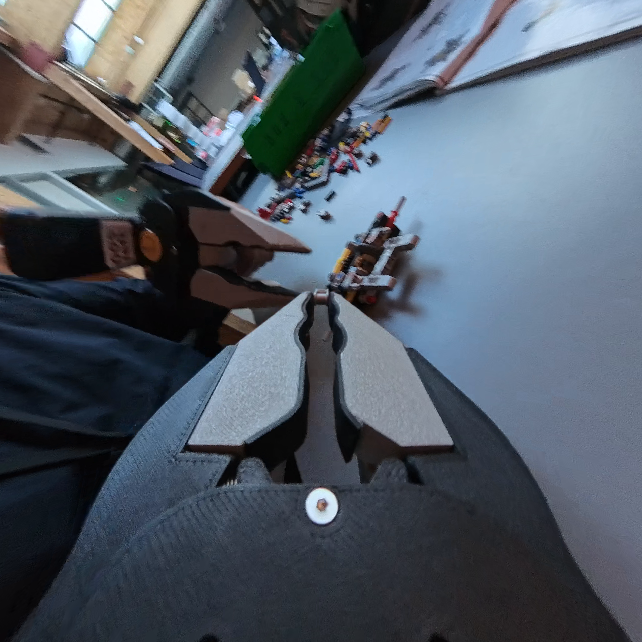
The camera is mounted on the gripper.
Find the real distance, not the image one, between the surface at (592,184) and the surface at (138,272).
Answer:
Approx. 44.7 inches.
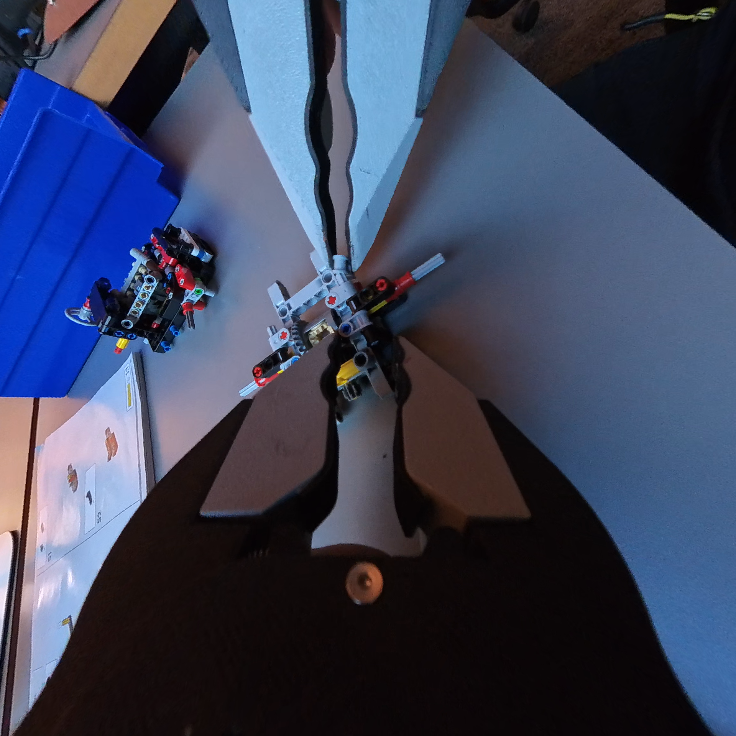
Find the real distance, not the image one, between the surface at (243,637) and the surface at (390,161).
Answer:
Approx. 5.4 inches.
